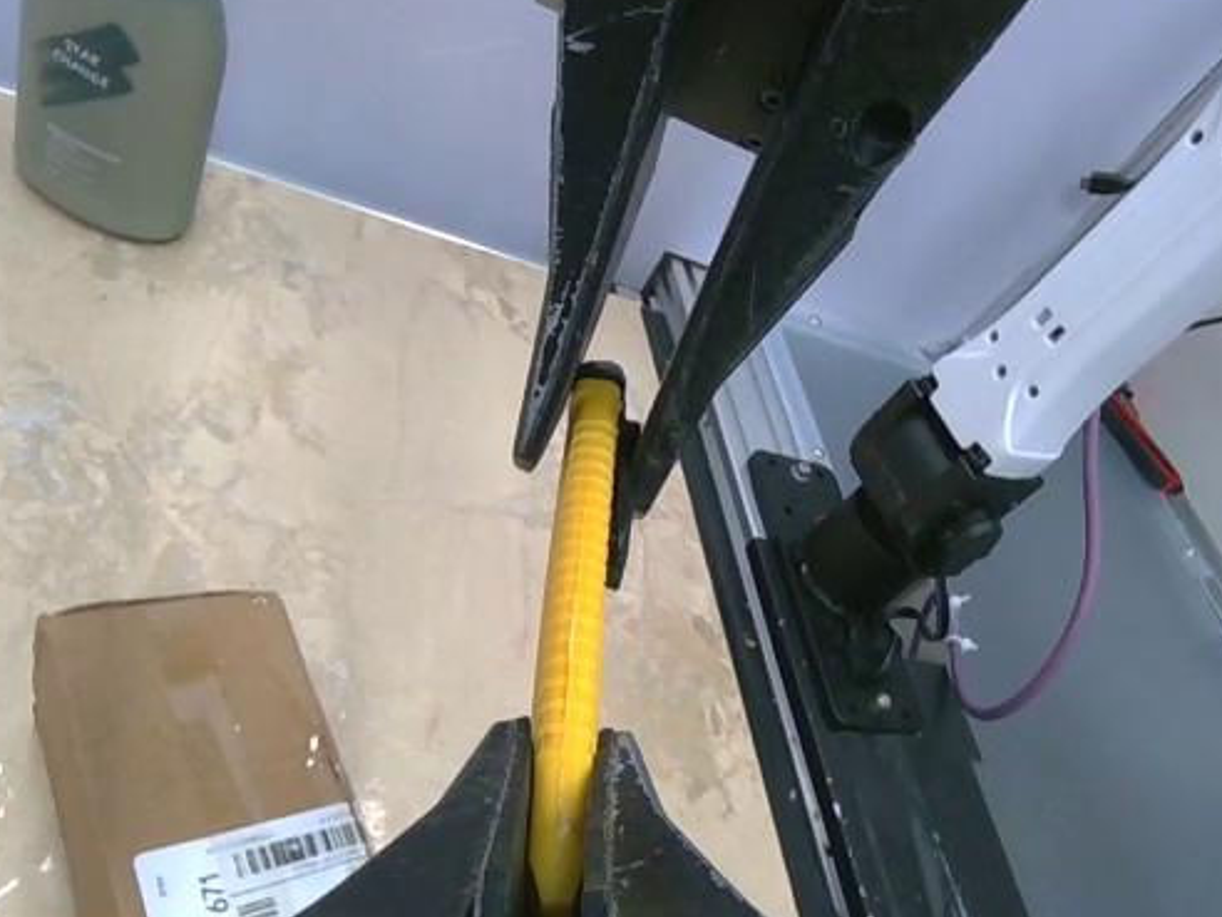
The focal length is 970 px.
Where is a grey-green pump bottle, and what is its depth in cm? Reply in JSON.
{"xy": [120, 58], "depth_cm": 41.5}
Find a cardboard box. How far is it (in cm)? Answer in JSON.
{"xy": [202, 796], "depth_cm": 28.4}
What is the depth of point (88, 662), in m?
0.289
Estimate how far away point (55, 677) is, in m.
0.284
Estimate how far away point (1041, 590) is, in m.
0.722
